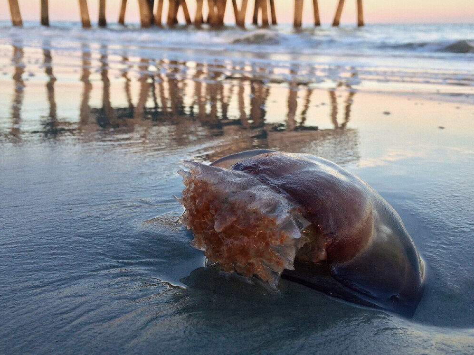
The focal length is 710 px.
What size is the jellyfish bell at <302, 227> along its longest edge? Tell me briefly. Roughly 18.0 centimetres.
